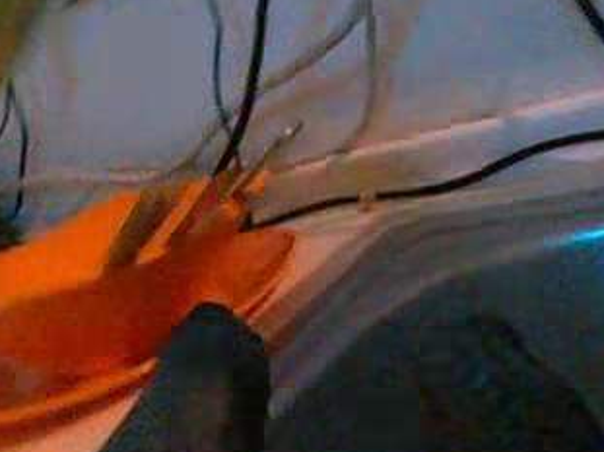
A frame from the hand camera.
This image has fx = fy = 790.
> Distance from camera: which is greater, the surface at (505, 119) or the orange bowl at pixel (92, 317)? Answer in JSON.
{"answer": "surface at (505, 119)"}
> Distance from camera: which is greater, the surface at (379, 97) or the surface at (428, 237)? Answer in JSON.
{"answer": "surface at (379, 97)"}
> Distance from camera: which is greater, the surface at (243, 278) or the surface at (88, 214)? Answer in JSON.
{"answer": "surface at (88, 214)"}
> Estimate the distance between the camera and the surface at (453, 224). [mm] Roughly is fine. Answer in JSON.
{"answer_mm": 417}
> Range to the surface at (486, 255)? [mm] Roughly is fine. Answer in JSON.
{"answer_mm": 375}
